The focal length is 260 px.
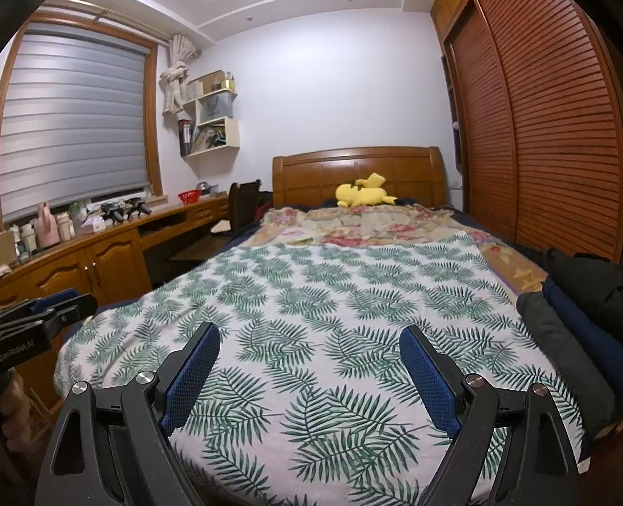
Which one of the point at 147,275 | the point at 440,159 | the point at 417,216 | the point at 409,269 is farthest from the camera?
the point at 440,159

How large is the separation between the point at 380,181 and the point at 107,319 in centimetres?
189.3

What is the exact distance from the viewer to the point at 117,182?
4.868 feet

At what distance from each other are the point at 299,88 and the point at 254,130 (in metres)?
0.58

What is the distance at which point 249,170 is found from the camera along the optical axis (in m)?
2.31

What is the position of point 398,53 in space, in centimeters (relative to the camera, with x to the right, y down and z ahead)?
(78.5, -180.7, 169.6)

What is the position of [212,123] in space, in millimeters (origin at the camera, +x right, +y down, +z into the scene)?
(-905, -1196, 2023)

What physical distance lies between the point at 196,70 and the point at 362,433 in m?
3.15

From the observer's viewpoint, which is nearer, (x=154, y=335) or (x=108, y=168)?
(x=154, y=335)

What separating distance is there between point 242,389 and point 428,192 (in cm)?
202.5

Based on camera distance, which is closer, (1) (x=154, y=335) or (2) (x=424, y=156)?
(1) (x=154, y=335)

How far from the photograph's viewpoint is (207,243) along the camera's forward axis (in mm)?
1780

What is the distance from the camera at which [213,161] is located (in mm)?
2347

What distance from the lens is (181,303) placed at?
0.72 m

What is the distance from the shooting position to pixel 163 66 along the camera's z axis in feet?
5.32

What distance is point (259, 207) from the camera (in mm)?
1986

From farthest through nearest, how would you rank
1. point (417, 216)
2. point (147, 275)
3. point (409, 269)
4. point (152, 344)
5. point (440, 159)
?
point (440, 159)
point (417, 216)
point (147, 275)
point (409, 269)
point (152, 344)

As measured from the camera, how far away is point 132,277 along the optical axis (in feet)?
3.88

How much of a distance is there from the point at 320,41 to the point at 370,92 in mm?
724

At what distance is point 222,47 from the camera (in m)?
1.95

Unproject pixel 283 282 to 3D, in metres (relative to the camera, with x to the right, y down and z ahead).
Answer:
(-0.093, 0.098, 0.851)

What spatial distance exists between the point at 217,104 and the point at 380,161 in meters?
1.57

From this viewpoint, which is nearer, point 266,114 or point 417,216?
point 417,216
